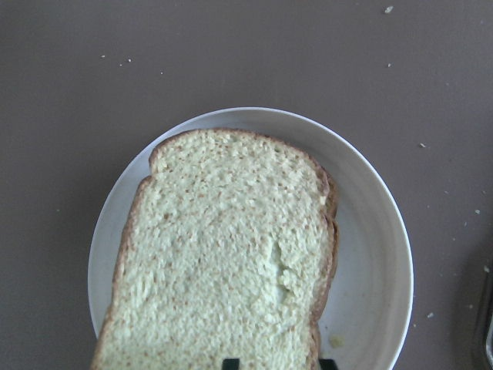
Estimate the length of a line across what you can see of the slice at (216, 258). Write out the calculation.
Physical size ≈ 12.5 cm
Opposite edges: (122, 241), (330, 280)
Size in pixels = √((330 - 122)² + (280 - 241)²) = 212 px
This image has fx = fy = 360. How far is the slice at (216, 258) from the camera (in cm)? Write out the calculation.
Distance = focal length · physical size / size in pixels = 360 · 12.5 / 212 = 21.2 cm
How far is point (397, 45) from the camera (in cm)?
24.0
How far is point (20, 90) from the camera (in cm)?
33.2
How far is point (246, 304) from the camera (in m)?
0.199
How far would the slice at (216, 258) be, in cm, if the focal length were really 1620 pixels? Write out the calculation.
Distance = focal length · physical size / size in pixels = 1620 · 12.5 / 212 = 95.5 cm
